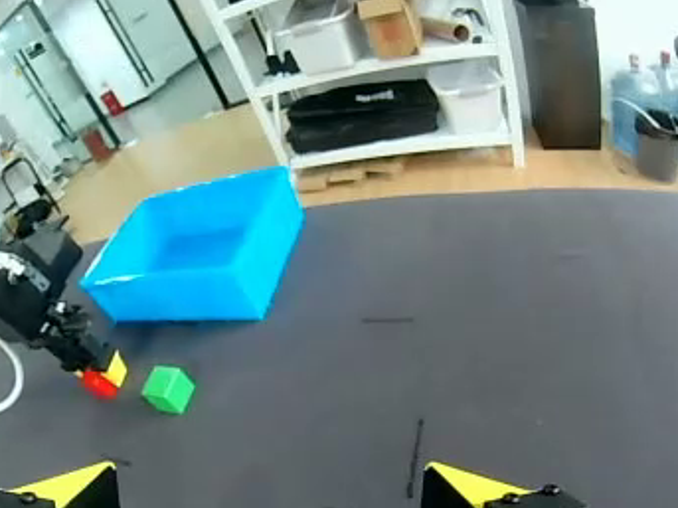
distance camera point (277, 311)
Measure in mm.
396 millimeters or so.
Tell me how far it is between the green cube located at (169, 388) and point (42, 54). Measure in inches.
Approximately 190.0 inches.
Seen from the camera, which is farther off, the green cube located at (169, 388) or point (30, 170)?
The farther one is point (30, 170).
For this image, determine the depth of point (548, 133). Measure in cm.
Around 173.2 centimeters.
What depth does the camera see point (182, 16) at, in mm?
Estimated at 3094 millimeters.
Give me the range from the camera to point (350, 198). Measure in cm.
188.0 centimeters, roughly.
